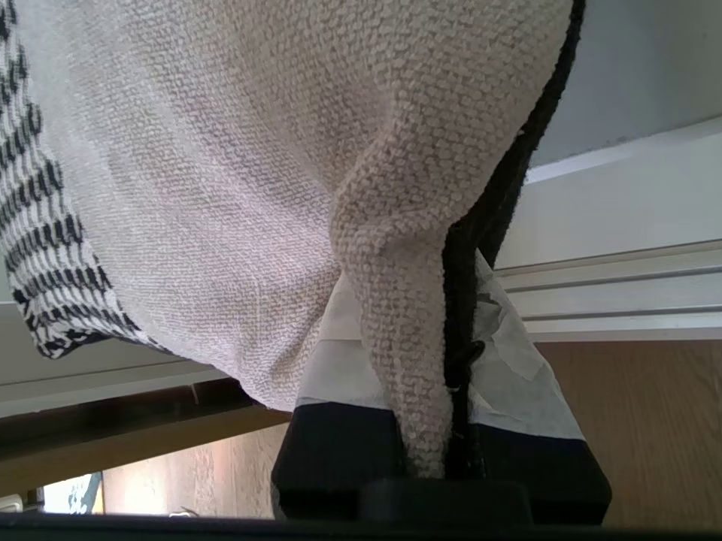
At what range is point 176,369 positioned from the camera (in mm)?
645

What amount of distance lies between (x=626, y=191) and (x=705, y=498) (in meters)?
0.38

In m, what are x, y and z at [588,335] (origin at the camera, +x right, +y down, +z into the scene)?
(0.284, 0.081, 0.603)

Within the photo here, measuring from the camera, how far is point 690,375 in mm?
576

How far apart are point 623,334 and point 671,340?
0.07m

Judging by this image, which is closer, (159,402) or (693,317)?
(693,317)

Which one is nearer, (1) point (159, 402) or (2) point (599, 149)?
(2) point (599, 149)

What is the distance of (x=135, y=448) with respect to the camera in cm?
70.6

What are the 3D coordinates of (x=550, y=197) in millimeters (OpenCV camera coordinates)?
(245, -93, 625)

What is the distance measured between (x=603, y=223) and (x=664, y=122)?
12.6 cm

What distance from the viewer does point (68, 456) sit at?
650 millimetres

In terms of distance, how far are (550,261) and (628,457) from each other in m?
0.28

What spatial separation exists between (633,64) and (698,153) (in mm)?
130

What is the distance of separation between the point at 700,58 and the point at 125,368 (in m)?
0.74

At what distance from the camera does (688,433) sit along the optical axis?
577 millimetres

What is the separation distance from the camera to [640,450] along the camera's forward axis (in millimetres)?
615

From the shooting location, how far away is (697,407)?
57.0 centimetres

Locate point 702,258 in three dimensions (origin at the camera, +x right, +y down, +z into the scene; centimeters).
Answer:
(36.2, -1.2, 50.8)

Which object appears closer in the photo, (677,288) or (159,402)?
(677,288)

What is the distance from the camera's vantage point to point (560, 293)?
61.7 cm

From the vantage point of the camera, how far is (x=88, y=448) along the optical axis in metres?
0.67
